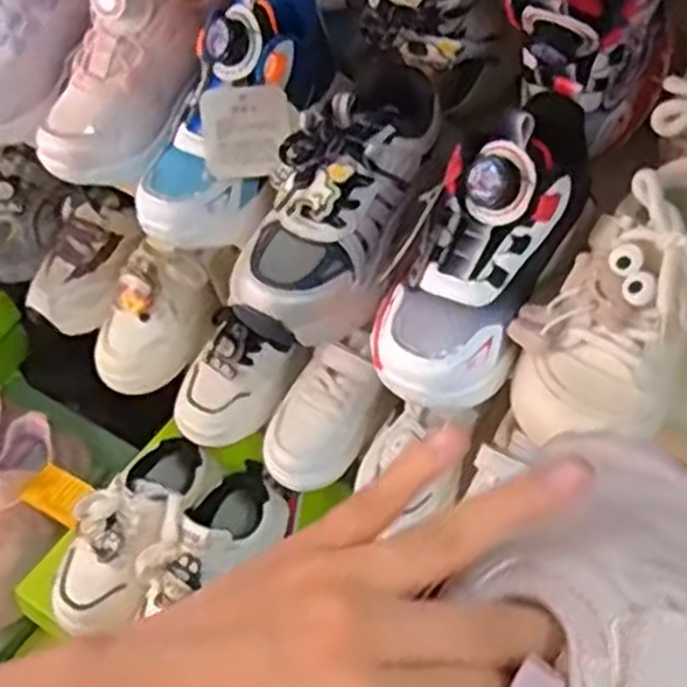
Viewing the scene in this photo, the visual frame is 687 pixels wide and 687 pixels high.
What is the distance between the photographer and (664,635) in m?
0.206

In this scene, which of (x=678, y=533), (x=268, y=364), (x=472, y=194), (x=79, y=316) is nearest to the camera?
(x=678, y=533)

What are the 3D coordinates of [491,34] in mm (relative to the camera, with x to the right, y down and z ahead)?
(89, -186, 504)

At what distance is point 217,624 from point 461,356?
0.237 metres

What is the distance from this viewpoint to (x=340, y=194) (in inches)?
17.91

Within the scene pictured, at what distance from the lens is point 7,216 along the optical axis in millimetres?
810

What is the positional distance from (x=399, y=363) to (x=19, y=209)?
51.6 centimetres

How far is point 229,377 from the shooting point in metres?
0.701

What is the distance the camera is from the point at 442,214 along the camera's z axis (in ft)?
1.502

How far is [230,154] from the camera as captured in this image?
0.502m

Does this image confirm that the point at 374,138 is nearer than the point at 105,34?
Yes

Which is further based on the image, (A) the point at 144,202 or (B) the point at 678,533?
(A) the point at 144,202

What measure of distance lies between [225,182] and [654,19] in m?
0.260

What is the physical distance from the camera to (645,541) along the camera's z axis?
23.5 cm

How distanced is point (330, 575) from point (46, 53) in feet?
1.566

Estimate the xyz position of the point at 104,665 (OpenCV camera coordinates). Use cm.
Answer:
(-6.8, 9.1, 23.7)

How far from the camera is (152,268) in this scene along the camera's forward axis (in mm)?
728

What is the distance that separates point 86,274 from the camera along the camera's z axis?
0.773 meters

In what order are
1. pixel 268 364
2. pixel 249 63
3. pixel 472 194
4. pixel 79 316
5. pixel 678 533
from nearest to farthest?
1. pixel 678 533
2. pixel 472 194
3. pixel 249 63
4. pixel 268 364
5. pixel 79 316

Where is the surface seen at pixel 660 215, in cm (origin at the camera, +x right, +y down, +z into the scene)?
(15.4, -6.2, 40.4)

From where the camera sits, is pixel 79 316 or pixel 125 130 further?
pixel 79 316

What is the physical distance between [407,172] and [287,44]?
0.362 ft

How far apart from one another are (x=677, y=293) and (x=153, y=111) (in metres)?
0.346
